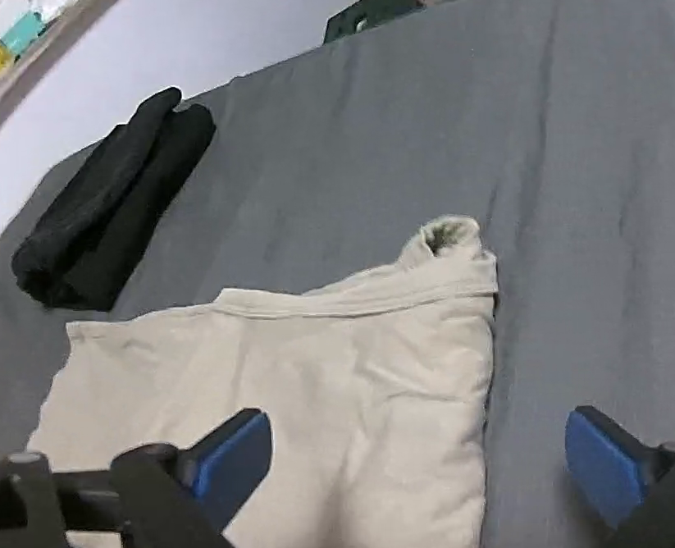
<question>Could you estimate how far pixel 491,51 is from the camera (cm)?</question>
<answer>roughly 35.8 centimetres</answer>
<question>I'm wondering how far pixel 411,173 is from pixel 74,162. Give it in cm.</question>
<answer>roughly 60.3 centimetres</answer>
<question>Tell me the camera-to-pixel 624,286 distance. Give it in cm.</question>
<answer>roughly 20.9 centimetres</answer>
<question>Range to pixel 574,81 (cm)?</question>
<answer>roughly 29.6 centimetres</answer>
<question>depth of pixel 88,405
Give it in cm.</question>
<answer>roughly 36.6 centimetres</answer>
